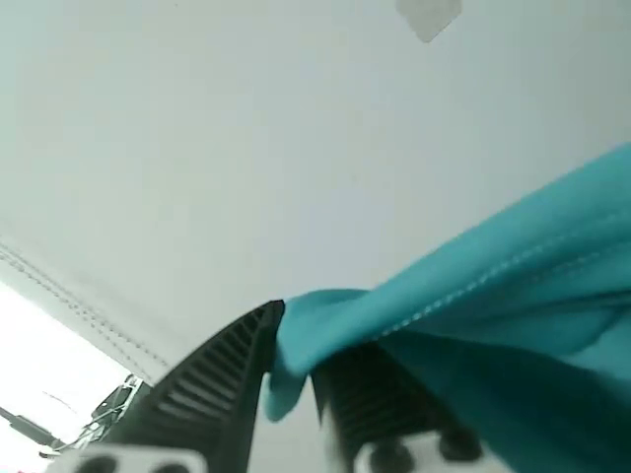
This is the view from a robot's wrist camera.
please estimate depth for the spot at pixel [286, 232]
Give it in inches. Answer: About 18.8 inches.
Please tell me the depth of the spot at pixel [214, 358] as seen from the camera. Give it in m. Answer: Close to 0.107 metres.
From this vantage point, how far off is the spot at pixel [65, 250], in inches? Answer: Roughly 19.6 inches from the viewpoint.
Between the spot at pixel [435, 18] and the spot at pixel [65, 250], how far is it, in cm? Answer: About 45.6 centimetres, straight-line.
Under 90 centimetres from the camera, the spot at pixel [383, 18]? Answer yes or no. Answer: Yes.
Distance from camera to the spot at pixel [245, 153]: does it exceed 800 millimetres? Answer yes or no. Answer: No.
